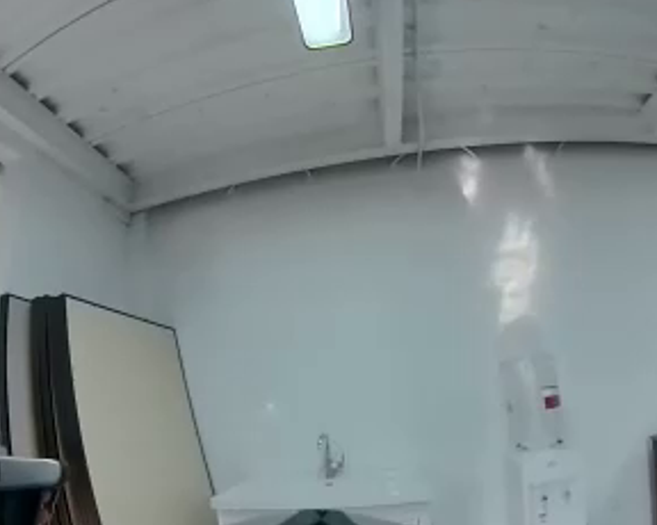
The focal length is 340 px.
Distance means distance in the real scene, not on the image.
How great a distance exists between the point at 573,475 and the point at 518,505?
30.4 cm

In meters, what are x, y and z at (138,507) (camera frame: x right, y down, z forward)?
(-0.902, 1.098, 1.208)

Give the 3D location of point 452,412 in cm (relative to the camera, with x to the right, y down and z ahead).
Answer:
(72.4, 83.4, 178.0)

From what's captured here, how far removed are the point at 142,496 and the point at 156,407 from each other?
0.53 m

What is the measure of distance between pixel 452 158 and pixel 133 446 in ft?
8.67

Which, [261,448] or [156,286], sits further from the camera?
[156,286]

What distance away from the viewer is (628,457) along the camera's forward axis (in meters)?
1.49

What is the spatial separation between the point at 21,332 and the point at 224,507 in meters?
1.33

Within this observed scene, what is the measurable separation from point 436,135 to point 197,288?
1.93 meters

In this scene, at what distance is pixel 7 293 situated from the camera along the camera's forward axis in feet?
4.47

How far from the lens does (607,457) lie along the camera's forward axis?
1.52m

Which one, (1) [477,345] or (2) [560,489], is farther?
(1) [477,345]

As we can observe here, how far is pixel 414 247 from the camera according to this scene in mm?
2186

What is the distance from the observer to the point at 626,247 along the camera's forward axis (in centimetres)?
196.7

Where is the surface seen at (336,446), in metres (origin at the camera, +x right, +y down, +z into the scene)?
(0.049, 1.060, 1.807)

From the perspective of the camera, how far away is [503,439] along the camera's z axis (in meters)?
1.67

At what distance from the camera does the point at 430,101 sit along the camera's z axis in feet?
7.15

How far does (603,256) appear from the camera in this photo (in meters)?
1.97

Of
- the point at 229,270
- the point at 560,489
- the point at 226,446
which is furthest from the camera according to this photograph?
the point at 229,270

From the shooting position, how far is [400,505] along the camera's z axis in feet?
4.04

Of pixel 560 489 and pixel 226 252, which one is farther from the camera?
pixel 226 252

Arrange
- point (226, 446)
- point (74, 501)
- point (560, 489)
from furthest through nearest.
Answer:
point (226, 446) → point (560, 489) → point (74, 501)

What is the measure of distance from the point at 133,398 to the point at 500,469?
2.09m
